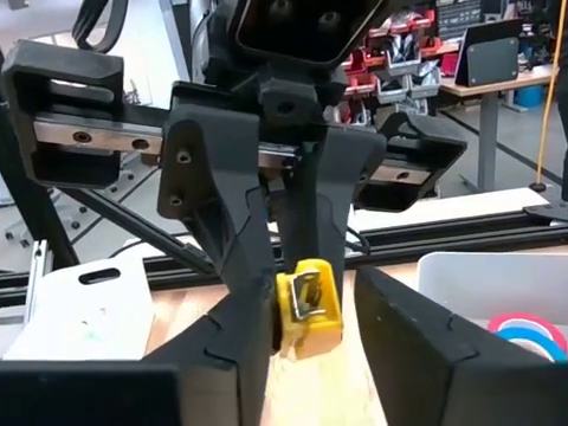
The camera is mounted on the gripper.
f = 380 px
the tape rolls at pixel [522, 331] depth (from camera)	12.5 inches
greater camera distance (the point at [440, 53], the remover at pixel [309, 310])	the point at [440, 53]
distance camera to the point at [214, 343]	2.5 inches
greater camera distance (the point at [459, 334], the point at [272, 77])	the point at [272, 77]
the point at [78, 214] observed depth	129.7 inches
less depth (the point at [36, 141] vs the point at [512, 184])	the point at [36, 141]
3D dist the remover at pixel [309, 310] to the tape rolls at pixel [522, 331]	11.8 inches
